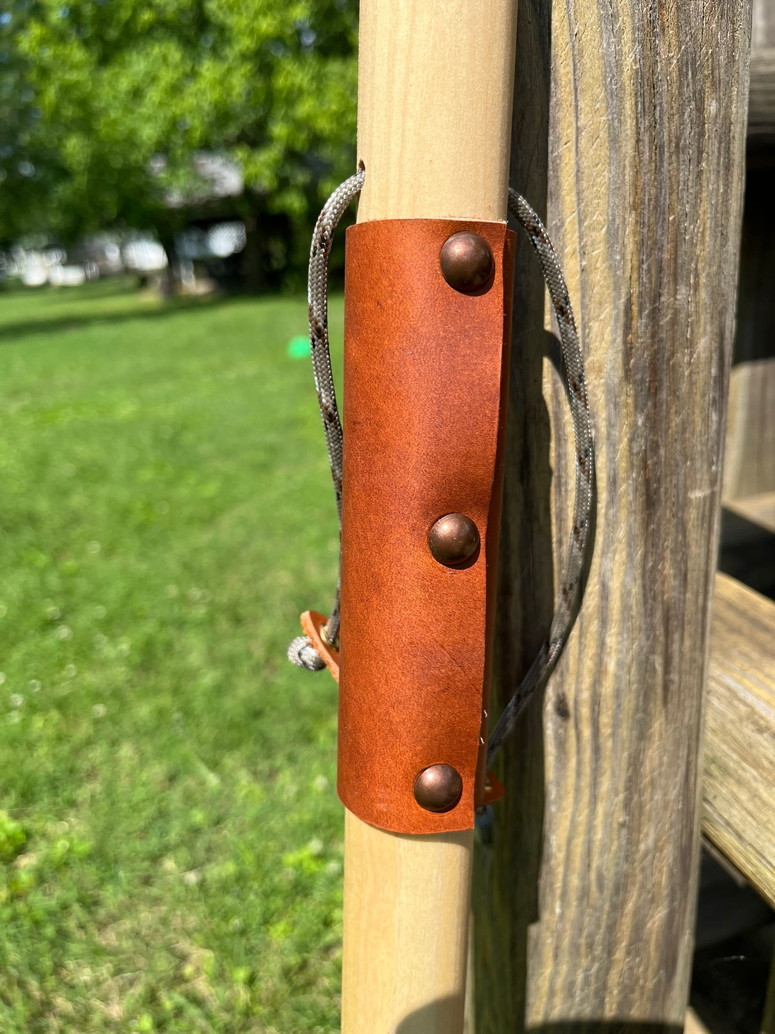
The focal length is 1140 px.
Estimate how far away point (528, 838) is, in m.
0.31
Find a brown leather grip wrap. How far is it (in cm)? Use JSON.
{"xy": [396, 509], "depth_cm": 24.4}
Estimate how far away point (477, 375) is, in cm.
23.6
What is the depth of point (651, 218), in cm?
26.5
